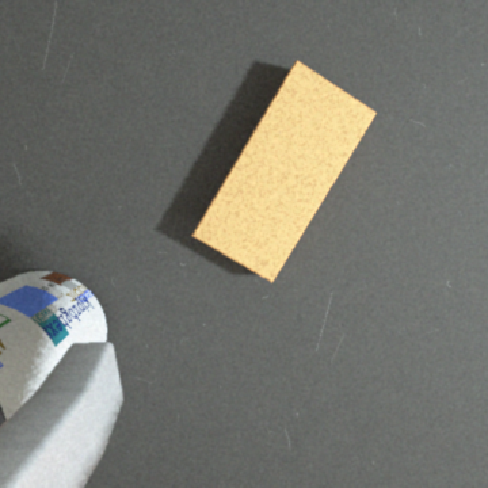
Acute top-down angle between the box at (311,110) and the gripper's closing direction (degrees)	57
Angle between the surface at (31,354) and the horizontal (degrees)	90
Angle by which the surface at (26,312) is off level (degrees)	90
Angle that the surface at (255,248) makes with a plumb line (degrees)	90
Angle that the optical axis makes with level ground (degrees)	82
